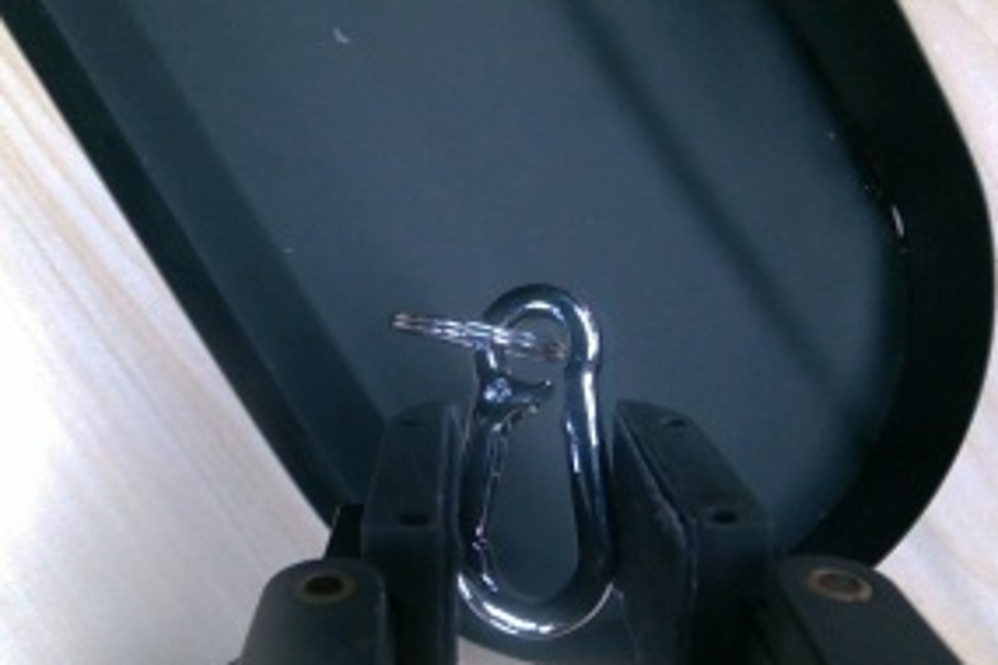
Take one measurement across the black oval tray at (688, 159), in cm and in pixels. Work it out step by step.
Real span ≈ 18.1 cm
Edge pixels: (169, 281), (989, 281)
Span in the image = 989 - 169 = 820 px
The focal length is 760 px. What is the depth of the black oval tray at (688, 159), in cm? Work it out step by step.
Depth = focal length × real span / span in the image = 760 × 18.1 / 820 = 16.8 cm
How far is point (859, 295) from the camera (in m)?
0.182
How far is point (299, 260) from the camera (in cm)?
18.3
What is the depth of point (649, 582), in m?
0.086
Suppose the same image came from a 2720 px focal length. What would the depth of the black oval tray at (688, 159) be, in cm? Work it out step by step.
Depth = focal length × real span / span in the image = 2720 × 18.1 / 820 = 60.0 cm
